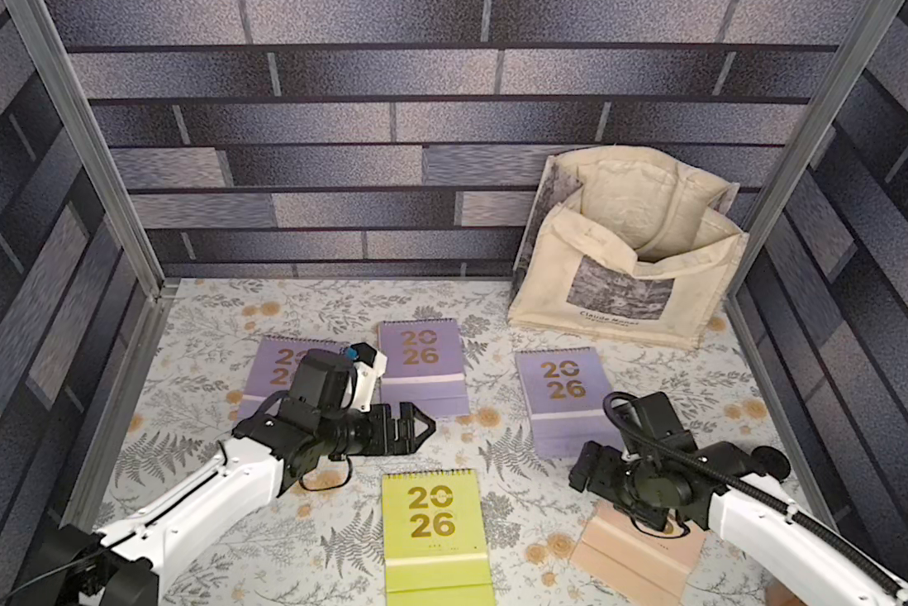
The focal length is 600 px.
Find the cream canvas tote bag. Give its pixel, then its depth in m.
(632, 241), 1.151 m
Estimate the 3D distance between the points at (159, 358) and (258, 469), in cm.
63.4
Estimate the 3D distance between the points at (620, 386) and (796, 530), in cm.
57.3
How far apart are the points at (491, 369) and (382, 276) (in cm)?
33.3
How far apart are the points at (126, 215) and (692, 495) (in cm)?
103.5
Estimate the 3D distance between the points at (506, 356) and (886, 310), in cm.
57.0
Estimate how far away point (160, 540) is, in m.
0.468
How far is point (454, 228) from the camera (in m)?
1.188
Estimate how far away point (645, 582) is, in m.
0.855
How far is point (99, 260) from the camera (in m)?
1.075
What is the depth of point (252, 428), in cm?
62.7
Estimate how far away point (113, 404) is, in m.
1.106
